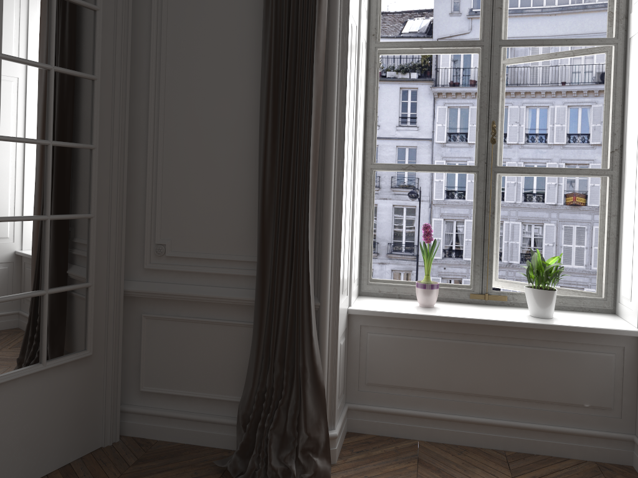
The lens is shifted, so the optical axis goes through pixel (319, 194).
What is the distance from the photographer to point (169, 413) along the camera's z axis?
2.85 m

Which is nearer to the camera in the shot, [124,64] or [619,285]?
[124,64]

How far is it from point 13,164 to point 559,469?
2.90m

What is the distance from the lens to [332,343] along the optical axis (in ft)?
8.88

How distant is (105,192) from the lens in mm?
2740

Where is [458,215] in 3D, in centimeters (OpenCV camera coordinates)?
(154, 23, 605)

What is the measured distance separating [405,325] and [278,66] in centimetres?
153

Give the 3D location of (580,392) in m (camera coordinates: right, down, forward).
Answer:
(1.34, 1.02, 2.82)

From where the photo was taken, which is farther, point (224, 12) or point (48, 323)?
point (224, 12)

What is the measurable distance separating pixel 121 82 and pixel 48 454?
1.78m

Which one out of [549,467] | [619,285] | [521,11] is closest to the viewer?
[549,467]

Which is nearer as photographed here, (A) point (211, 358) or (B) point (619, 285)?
(A) point (211, 358)

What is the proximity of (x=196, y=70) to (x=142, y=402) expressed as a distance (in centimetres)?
177

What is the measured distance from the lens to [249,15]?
2794mm

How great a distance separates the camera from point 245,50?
9.19 ft

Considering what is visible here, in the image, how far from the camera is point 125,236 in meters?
2.93

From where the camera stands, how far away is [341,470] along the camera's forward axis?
103 inches

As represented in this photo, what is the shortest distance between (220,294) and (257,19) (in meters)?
1.40

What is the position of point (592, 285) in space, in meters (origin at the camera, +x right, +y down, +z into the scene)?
(2.81, 0.94, 5.67)

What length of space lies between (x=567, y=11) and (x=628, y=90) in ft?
10.4

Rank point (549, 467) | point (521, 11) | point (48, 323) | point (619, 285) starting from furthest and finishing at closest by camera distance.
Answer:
point (521, 11) → point (619, 285) → point (549, 467) → point (48, 323)

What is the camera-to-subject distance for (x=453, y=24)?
604 centimetres

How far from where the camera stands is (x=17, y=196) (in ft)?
7.63
